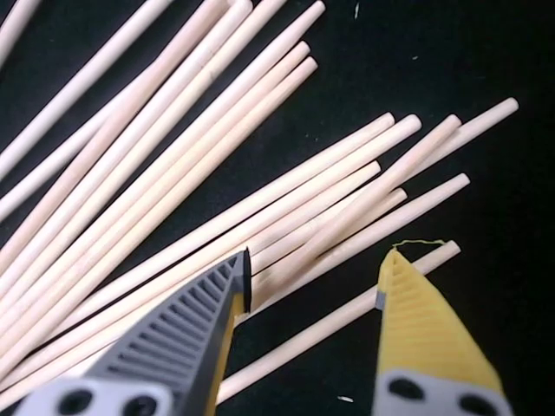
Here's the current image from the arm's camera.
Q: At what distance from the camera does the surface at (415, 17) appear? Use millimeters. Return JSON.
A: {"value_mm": 128}
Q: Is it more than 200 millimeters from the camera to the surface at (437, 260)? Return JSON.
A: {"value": false}
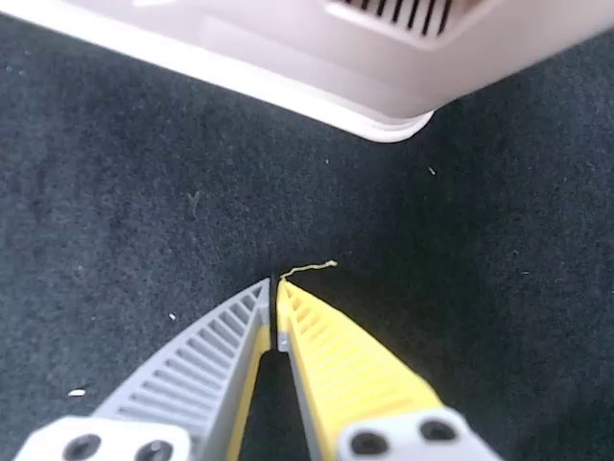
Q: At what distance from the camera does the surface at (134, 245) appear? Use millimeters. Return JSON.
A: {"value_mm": 124}
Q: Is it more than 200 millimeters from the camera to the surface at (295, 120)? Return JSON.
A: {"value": false}
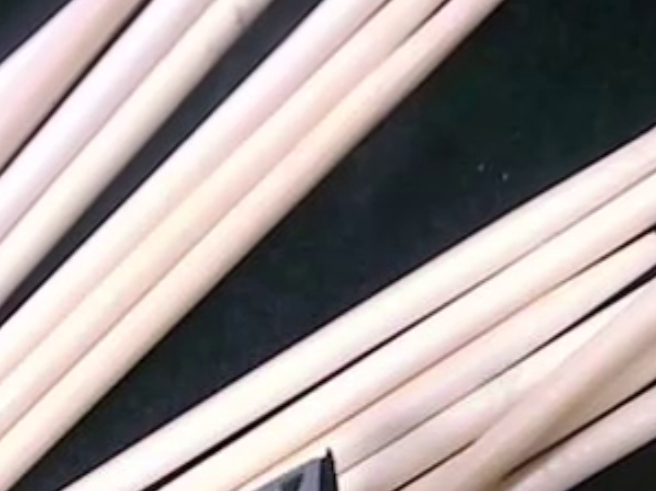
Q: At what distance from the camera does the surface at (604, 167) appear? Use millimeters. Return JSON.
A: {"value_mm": 130}
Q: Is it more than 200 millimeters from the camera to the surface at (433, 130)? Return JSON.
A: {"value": false}
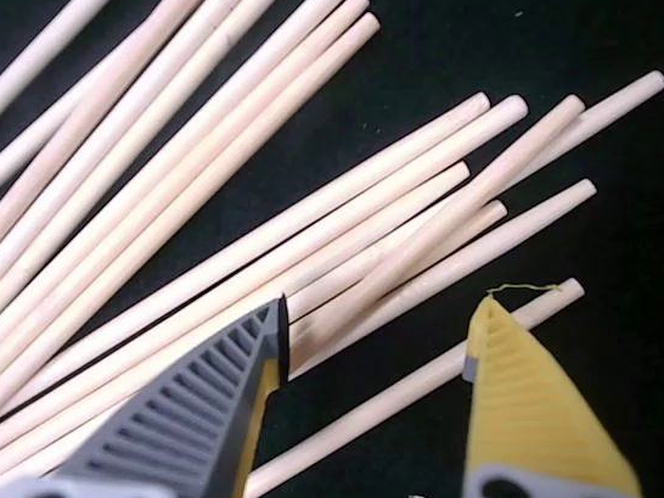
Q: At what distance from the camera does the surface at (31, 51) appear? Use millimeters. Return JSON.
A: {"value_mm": 133}
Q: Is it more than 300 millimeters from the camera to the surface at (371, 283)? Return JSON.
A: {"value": false}
